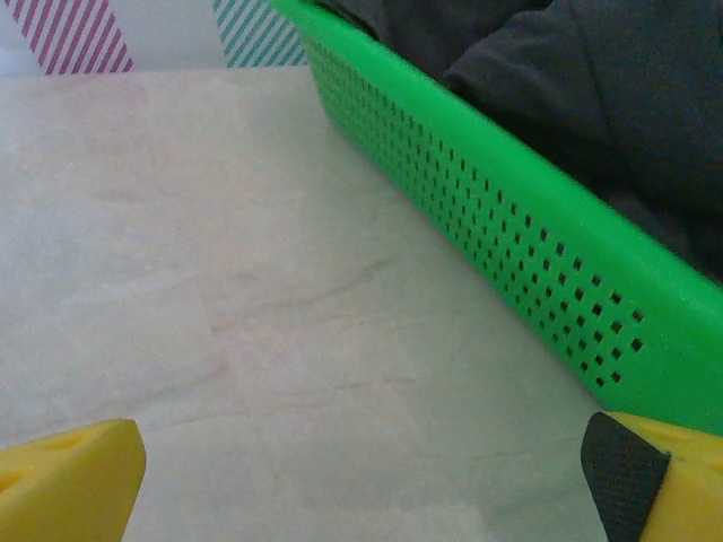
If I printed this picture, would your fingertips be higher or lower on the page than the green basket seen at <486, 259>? Lower.
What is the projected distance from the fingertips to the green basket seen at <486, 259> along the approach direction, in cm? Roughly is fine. Around 11 centimeters.
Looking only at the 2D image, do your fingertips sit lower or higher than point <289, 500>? Higher.
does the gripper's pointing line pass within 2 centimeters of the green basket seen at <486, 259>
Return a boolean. False
